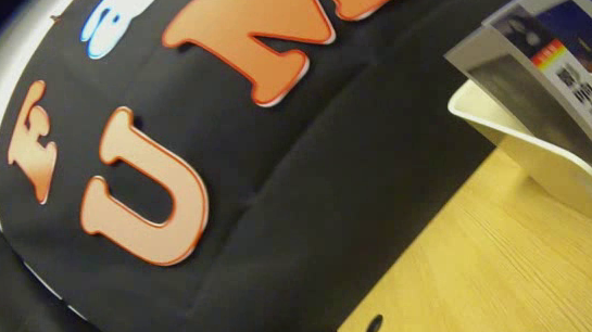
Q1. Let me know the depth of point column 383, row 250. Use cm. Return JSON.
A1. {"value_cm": 68.6}

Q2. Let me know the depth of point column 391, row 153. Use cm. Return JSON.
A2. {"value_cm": 63.6}

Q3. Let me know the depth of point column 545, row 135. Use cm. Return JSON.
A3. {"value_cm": 28.1}

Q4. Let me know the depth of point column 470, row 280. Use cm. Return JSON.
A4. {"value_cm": 40.3}

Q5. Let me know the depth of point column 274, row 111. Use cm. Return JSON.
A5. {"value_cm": 64.0}

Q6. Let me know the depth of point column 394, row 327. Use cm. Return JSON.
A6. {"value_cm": 50.5}

